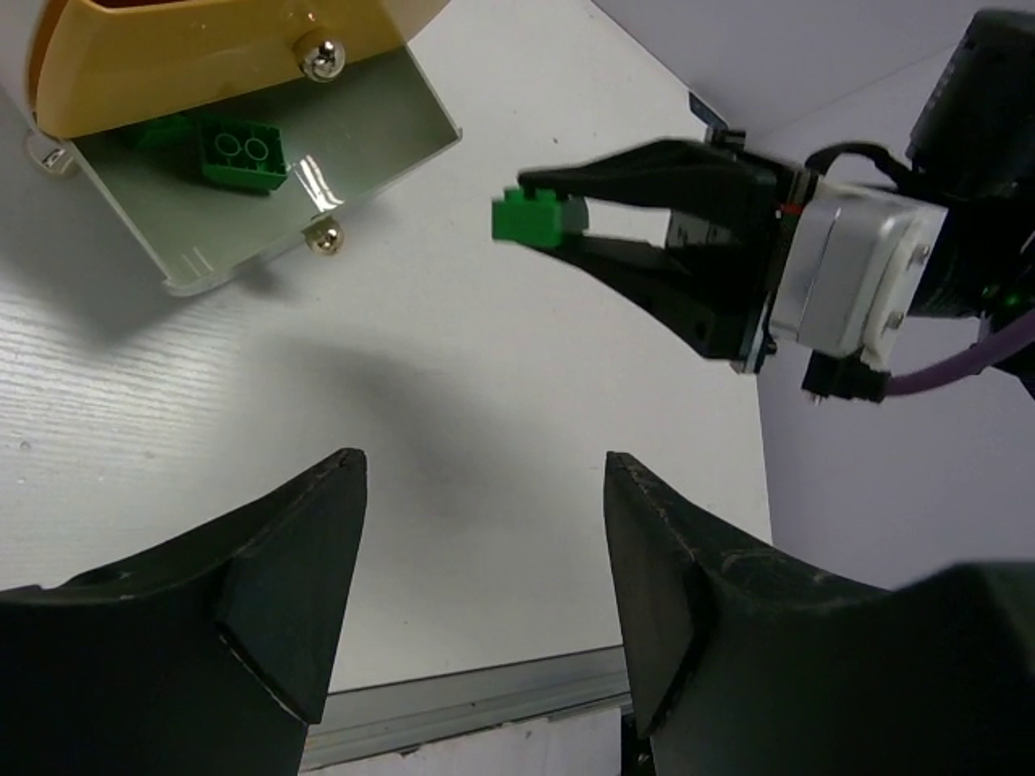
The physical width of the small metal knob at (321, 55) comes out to 20 mm.
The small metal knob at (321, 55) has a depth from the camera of 285 mm.
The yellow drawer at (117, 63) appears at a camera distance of 226 mm.
